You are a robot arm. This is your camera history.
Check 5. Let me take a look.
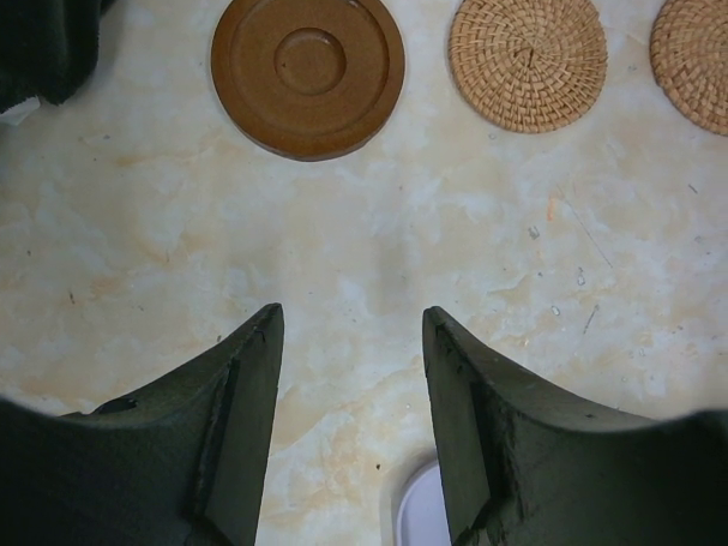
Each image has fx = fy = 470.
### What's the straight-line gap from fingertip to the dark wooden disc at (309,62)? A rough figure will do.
Something like 18 centimeters.

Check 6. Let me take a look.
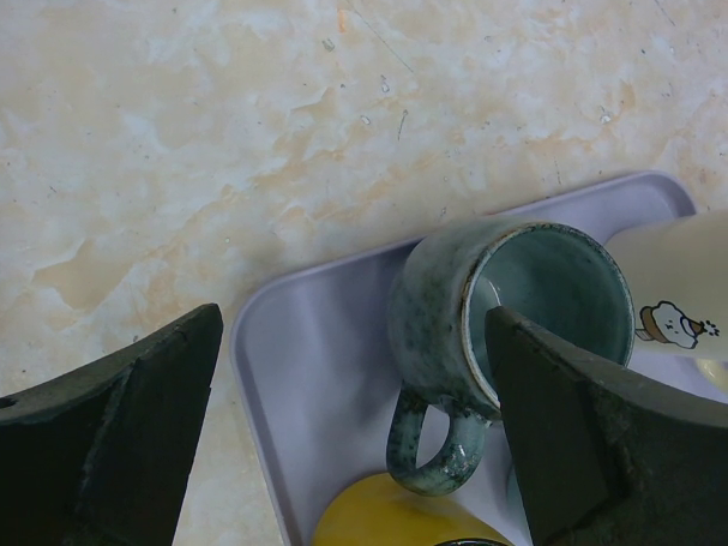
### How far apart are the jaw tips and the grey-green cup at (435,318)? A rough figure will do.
5 centimeters away.

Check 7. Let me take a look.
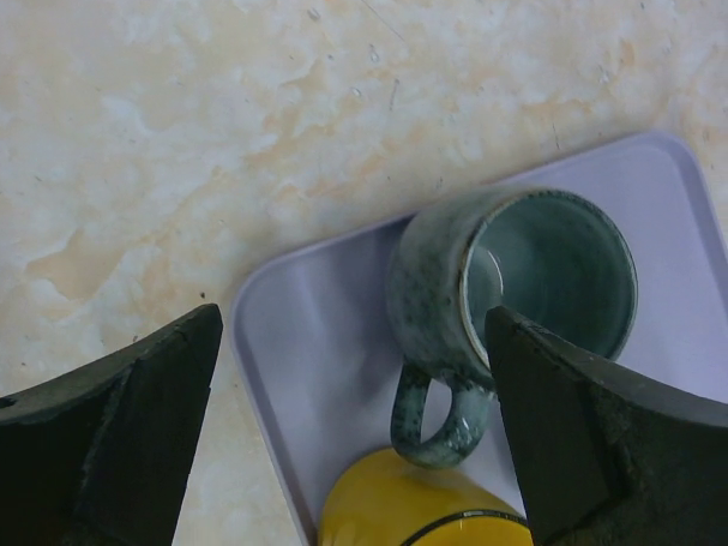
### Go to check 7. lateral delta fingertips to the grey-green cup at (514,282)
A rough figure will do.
For the grey-green cup at (514,282): 9 centimeters to the right.

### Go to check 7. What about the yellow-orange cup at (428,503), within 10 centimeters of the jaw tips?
yes

